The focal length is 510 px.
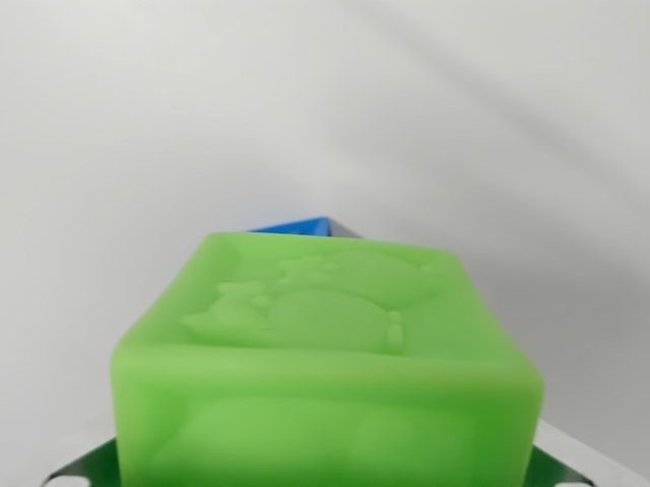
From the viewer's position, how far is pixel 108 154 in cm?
25.2

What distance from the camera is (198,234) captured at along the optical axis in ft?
0.861

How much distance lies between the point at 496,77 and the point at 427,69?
33 mm

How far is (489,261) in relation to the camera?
268mm

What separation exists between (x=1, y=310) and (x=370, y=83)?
223 millimetres

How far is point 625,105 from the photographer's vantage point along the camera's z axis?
0.248 meters

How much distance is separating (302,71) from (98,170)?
4.37 inches

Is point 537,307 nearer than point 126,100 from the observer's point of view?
No

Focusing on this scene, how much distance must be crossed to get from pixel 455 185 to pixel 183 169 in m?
0.135

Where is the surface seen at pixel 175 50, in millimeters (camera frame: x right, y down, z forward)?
(-73, -91, 239)

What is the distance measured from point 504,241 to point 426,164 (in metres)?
0.058

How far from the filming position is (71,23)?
0.236 meters

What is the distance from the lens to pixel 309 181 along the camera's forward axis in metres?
0.256

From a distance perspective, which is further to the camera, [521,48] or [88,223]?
[88,223]

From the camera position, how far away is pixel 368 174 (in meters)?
0.255

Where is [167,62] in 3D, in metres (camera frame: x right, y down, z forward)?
(-0.077, -0.085, 0.241)

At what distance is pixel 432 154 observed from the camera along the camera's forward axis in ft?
0.829

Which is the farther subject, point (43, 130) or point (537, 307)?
point (537, 307)

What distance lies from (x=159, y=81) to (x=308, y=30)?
7.3 centimetres

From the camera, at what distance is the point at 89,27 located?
237mm

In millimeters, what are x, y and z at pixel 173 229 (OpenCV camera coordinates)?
(-81, -8, 262)
